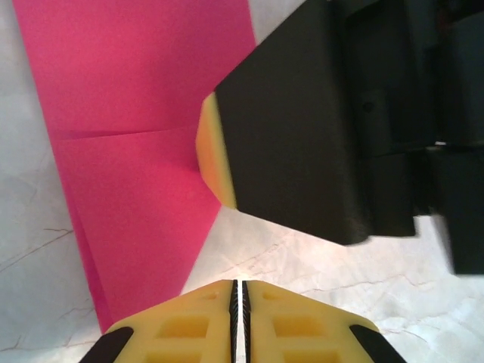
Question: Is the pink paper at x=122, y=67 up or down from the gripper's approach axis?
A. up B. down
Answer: A. up

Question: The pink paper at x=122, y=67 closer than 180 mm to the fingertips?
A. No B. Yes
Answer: B. Yes

